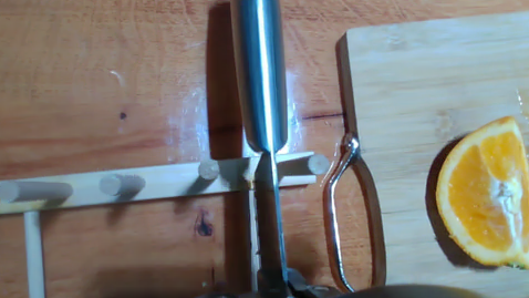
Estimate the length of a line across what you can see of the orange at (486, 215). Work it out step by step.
True size ≈ 7.2 cm
Edges: (476, 130), (493, 264)
Size in the image = sqrt((493 - 476)^2 + (264 - 130)^2) = 135 px
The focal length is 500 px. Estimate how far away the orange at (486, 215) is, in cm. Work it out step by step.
Depth = focal length * true size / size in the image = 500 * 7.2 / 135 = 26.7 cm
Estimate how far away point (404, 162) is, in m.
0.296
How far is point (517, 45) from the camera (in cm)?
30.1
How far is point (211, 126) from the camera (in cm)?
31.5
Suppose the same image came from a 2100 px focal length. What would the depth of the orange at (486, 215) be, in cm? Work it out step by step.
Depth = focal length * true size / size in the image = 2100 * 7.2 / 135 = 112.0 cm
